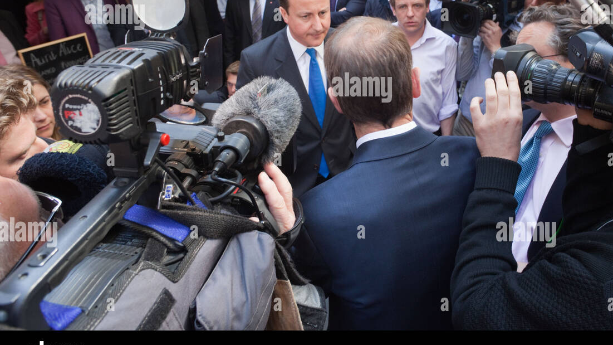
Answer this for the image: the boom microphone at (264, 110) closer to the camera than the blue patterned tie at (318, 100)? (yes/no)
Yes
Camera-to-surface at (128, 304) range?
491 millimeters
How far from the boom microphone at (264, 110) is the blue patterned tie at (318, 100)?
592 millimeters
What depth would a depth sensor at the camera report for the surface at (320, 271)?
773 millimeters
